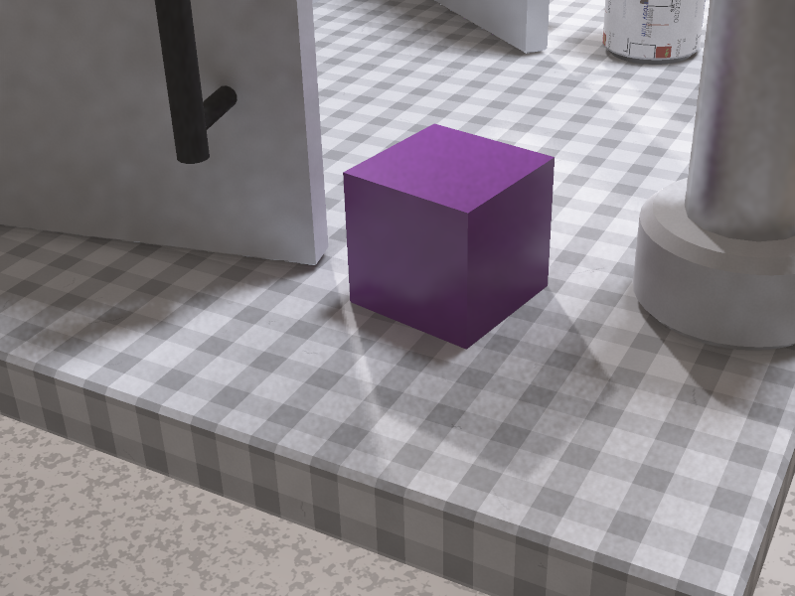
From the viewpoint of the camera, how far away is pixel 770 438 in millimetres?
325

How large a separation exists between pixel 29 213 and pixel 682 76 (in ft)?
1.108

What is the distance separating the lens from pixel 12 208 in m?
0.442

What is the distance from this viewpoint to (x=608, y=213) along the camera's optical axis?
1.476 feet

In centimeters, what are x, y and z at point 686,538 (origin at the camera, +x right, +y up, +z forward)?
(7.6, -6.4, 29.1)

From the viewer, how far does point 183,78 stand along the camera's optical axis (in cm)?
34.8

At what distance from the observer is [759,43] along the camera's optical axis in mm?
323

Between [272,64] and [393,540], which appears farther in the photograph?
[272,64]

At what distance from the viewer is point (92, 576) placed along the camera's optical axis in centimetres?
115.3

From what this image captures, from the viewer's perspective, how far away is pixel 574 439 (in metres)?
0.327

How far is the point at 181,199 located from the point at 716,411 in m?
0.209

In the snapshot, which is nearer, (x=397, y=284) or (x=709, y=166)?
(x=709, y=166)

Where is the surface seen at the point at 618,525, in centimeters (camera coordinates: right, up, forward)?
(5.9, -6.1, 29.5)

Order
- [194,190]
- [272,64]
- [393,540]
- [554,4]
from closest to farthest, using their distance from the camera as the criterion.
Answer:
[393,540] → [272,64] → [194,190] → [554,4]

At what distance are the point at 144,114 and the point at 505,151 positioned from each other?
5.19 inches

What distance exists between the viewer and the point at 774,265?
0.345 metres

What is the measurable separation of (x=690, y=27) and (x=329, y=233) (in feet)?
0.859
